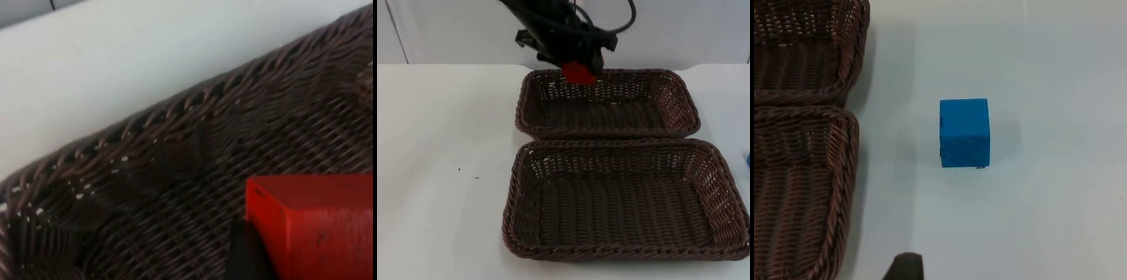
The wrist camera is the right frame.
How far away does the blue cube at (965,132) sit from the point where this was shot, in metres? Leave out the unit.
0.452
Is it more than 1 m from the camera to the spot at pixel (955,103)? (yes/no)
no
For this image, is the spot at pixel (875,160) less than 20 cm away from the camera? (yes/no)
no
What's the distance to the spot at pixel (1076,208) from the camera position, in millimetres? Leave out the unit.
444
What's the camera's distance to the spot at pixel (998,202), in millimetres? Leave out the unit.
454
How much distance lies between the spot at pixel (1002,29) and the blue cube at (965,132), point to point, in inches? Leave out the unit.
9.2
